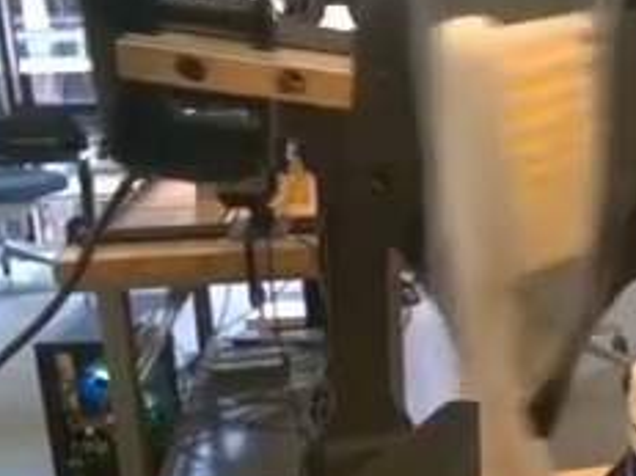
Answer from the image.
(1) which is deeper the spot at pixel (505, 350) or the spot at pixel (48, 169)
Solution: the spot at pixel (48, 169)
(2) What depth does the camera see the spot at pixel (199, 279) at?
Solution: 6.3 ft
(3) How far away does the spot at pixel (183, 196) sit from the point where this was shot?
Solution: 8.1 ft
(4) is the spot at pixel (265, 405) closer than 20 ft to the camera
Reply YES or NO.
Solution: YES
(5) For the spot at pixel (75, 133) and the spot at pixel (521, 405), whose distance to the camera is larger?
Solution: the spot at pixel (75, 133)
